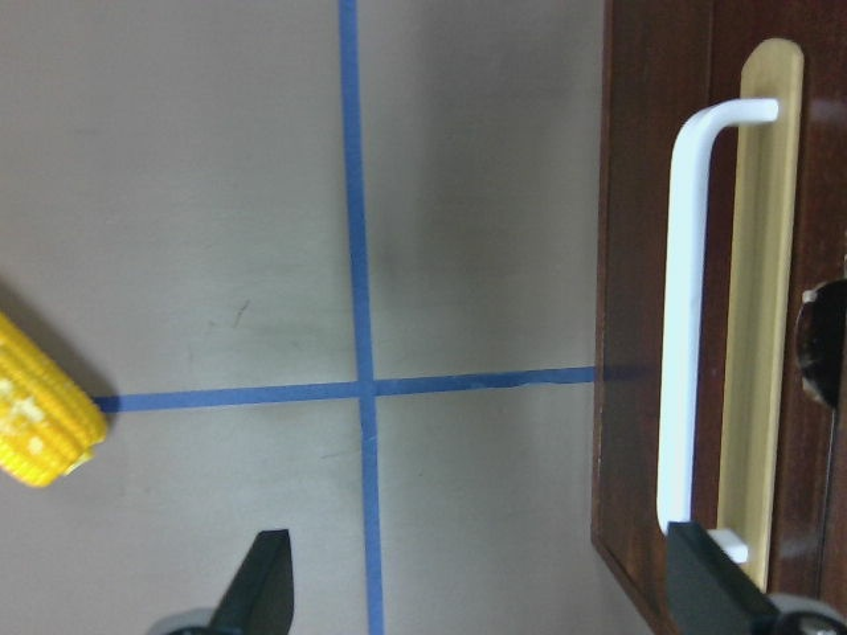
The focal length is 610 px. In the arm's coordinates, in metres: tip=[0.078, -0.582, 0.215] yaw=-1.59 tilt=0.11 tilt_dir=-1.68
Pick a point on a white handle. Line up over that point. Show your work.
White handle: at (695, 139)
Spot straight below the gripper: (411, 371)
Error right in the image ≈ 0.087 m
Error up in the image ≈ 0.110 m
Image right, in the arm's axes = (cos(yaw), sin(yaw)) = (cos(-1.59), sin(-1.59)) = (-0.019, -1.000)
Image up, in the arm's axes = (-sin(yaw), cos(yaw)) = (1.000, -0.019)
Move = error right · image right + error up · image up = 0.087 · (-0.019, -1.000) + 0.110 · (1.000, -0.019) = (0.108, -0.089) m
Goal = tip + move = (0.078, -0.582) + (0.108, -0.089) = (0.186, -0.671) m
Distance to move = √(0.108² + (-0.089)²) = 0.140 m
Lined up already (within 0.02 m)? 0.140 ≥ 0.02, so no
